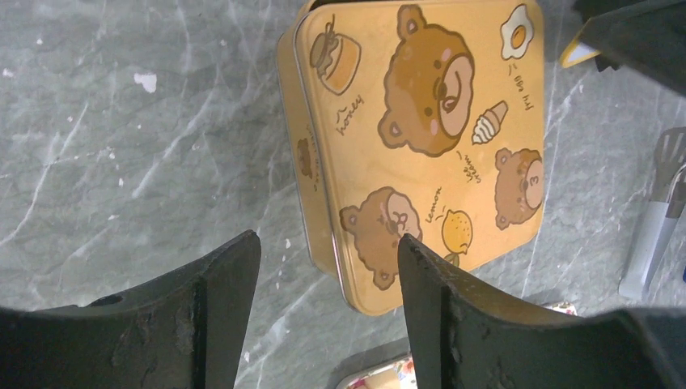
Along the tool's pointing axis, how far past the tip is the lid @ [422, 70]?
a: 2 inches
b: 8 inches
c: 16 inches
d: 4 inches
d
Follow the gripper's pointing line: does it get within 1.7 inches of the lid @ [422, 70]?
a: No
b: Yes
a
